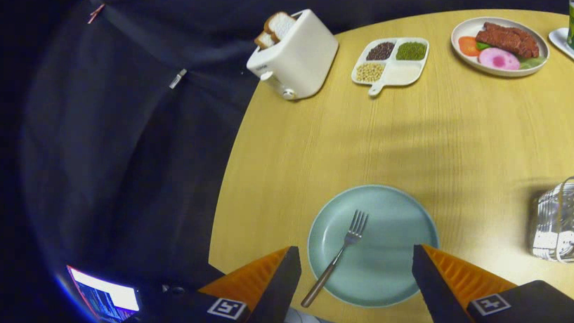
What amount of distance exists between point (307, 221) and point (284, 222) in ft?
0.188

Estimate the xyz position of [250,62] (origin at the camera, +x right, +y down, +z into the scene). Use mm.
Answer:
(-99, -254, 485)

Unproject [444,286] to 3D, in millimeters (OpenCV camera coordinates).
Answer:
(68, 70, 74)

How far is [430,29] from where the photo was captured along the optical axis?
39.0cm

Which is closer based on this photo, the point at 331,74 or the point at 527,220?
the point at 527,220

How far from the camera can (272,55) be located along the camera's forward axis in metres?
0.430

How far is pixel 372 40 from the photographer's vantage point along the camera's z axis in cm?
50.1

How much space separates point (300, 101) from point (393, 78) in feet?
0.806

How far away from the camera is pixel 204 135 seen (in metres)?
0.997

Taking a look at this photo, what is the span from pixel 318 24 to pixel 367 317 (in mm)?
705

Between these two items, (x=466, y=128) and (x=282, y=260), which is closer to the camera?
(x=282, y=260)

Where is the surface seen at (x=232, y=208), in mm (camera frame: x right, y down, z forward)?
(-144, 133, 573)

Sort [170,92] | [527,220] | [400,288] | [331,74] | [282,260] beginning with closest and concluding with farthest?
[282,260]
[527,220]
[400,288]
[331,74]
[170,92]

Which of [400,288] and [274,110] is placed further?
[274,110]

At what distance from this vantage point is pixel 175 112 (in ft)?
3.009

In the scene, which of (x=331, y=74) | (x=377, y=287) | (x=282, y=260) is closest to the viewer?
(x=282, y=260)

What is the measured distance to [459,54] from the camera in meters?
0.296

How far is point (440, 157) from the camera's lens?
282 millimetres

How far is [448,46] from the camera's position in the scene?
33.7cm

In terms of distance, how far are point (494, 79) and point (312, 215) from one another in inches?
17.11

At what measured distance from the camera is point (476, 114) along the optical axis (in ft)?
0.852

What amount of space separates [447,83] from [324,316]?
52.1 cm

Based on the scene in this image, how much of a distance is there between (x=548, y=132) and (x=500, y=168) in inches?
4.41
